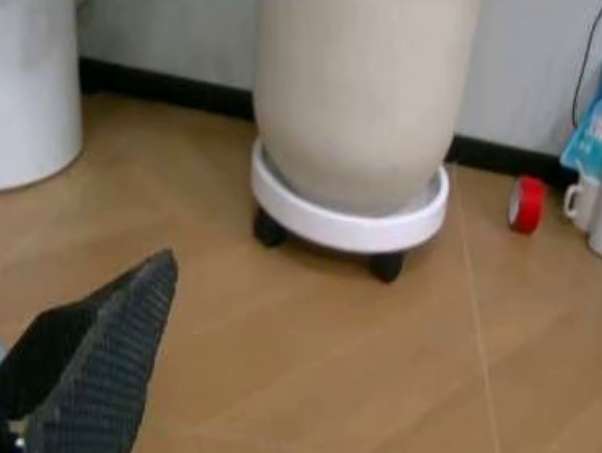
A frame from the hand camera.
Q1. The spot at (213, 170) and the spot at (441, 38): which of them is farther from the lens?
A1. the spot at (213, 170)

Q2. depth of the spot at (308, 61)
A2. approx. 835 mm

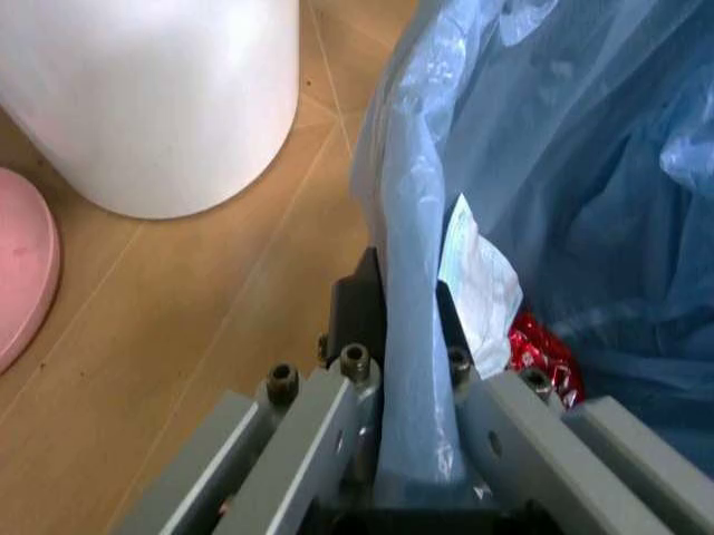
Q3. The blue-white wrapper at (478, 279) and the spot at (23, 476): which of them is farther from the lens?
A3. the spot at (23, 476)

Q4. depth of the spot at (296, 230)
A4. approx. 462 mm

